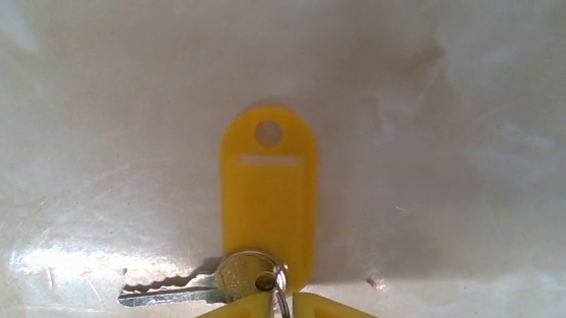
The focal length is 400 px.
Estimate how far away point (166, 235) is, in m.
0.10
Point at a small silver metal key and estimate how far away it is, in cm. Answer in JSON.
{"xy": [176, 292], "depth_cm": 10.2}
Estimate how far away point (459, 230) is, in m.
0.10
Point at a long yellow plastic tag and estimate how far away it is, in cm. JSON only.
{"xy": [267, 186], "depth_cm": 9.3}
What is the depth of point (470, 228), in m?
0.10
